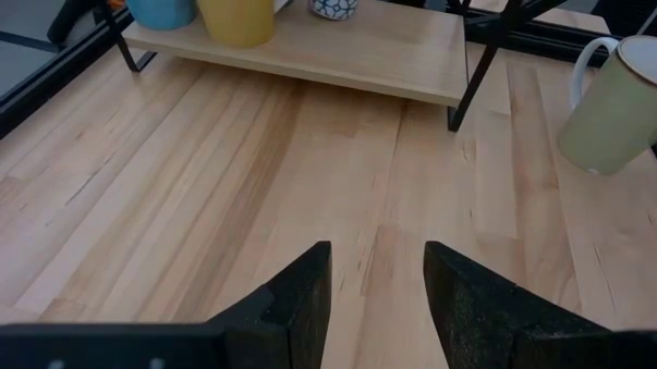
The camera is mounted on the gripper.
Suppose you drive the end effector forward by 10 centimetres. Would you still come up short of the cream mug at x=637, y=102?
Answer:
Yes.
State the lateral offset of the cream mug at x=637, y=102 with respect to the gripper tips.
Answer:
Right: 26.0 centimetres.
Up or down, and how much, to bring the fingers in line with the cream mug at x=637, y=102 in the wrist camera picture?
Answer:
Up: 2.9 centimetres.
